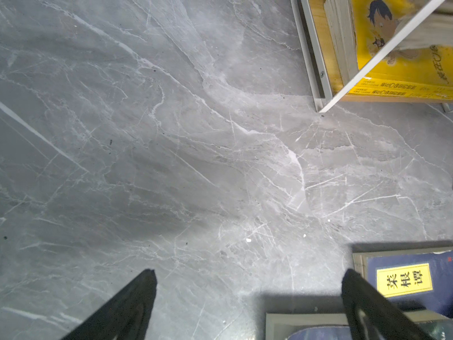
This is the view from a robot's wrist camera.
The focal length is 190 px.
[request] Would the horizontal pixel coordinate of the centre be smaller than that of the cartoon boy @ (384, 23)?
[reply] Yes
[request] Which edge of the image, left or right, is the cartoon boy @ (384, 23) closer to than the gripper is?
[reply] Right
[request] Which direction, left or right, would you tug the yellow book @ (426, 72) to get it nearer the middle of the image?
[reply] Left
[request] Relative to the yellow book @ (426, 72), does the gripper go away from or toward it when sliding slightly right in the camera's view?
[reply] Toward
